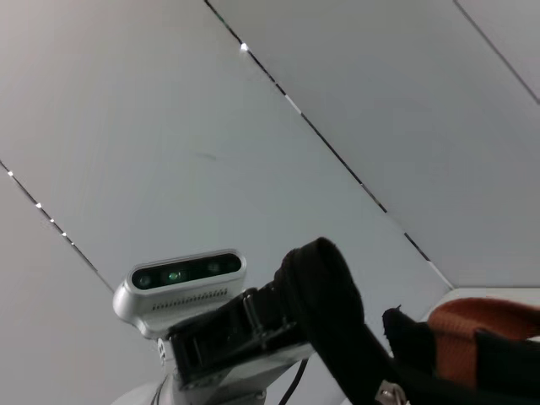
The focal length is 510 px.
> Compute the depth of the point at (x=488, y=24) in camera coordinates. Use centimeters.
44.1 centimetres
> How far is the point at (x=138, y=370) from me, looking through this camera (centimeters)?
73.4 centimetres
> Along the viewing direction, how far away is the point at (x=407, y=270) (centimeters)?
82.8 centimetres
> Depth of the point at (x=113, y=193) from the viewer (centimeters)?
76.0 centimetres
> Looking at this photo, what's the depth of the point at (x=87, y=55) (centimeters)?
77.8 centimetres
